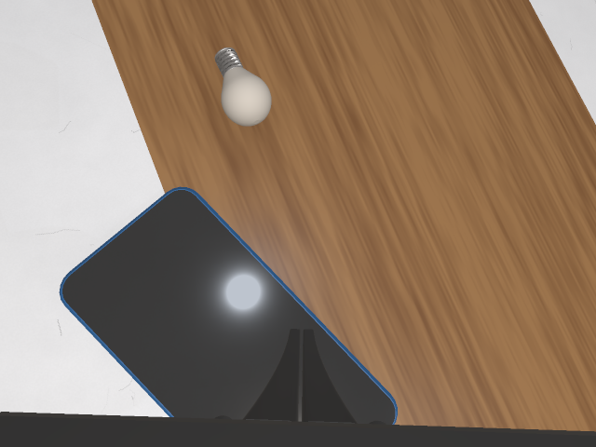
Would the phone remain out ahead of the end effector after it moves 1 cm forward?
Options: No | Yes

Yes

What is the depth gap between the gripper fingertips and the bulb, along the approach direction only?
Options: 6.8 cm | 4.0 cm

6.8 cm

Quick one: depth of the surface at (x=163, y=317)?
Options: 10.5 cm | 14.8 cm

14.8 cm

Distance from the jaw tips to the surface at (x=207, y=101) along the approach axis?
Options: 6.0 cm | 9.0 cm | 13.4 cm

9.0 cm

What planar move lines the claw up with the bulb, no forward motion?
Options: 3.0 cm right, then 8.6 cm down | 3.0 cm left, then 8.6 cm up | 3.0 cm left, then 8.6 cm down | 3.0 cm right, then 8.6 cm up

3.0 cm left, then 8.6 cm up

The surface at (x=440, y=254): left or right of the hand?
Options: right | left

right

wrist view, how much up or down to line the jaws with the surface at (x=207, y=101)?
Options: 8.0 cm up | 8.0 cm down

8.0 cm up

